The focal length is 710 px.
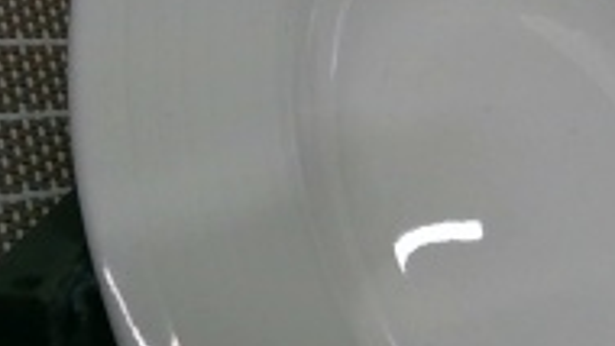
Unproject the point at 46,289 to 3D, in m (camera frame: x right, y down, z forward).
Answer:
(-0.023, 0.010, 0.063)

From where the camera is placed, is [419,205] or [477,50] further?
[477,50]

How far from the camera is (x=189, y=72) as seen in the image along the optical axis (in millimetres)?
78

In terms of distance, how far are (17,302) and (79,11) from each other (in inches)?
1.14

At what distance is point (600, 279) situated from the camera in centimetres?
14.2

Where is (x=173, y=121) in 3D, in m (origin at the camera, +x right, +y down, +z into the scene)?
(-0.014, -0.005, 0.074)

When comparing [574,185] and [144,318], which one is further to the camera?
[574,185]

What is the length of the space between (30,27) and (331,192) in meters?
0.06

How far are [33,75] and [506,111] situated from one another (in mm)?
93

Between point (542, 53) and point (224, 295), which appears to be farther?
point (542, 53)

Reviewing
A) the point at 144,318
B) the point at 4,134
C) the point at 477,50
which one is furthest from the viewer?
the point at 477,50

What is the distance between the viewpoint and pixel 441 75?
0.14m

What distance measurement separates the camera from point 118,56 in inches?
2.86

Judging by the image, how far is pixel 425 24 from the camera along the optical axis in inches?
5.55

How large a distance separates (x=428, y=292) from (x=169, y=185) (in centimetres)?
5.4

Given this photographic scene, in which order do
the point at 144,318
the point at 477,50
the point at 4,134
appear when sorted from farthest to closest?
the point at 477,50, the point at 4,134, the point at 144,318

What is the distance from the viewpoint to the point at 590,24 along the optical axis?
0.568 feet

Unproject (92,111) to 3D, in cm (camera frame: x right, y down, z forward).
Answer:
(-2.0, -0.6, 6.8)

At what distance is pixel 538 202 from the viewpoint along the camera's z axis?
5.58 inches

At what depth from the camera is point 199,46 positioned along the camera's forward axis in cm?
8.0

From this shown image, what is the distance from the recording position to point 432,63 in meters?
0.14
